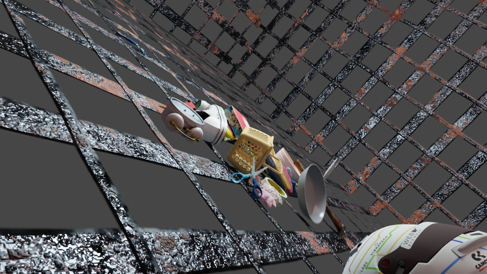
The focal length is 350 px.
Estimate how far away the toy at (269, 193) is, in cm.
99.4
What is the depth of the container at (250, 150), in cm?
108.7
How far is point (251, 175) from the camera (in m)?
0.948
